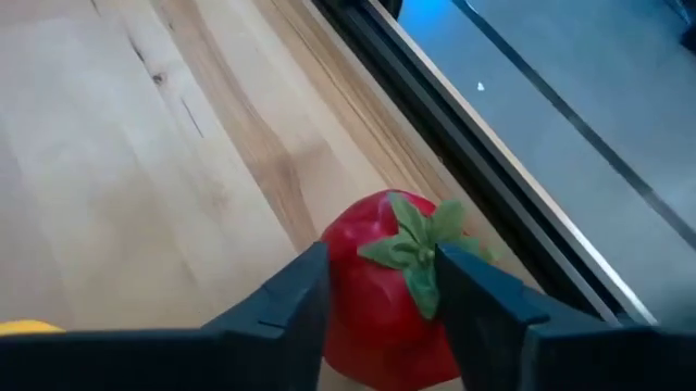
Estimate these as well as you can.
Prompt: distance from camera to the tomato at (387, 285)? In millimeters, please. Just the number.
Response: 103

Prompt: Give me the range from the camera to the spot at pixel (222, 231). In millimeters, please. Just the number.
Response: 160

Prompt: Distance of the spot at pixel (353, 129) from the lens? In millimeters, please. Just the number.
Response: 197

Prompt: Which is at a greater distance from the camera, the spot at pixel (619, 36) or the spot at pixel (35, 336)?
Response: spot at pixel (619, 36)

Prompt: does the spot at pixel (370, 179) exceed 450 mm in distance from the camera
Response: No

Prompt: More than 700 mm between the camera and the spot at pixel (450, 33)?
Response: Yes

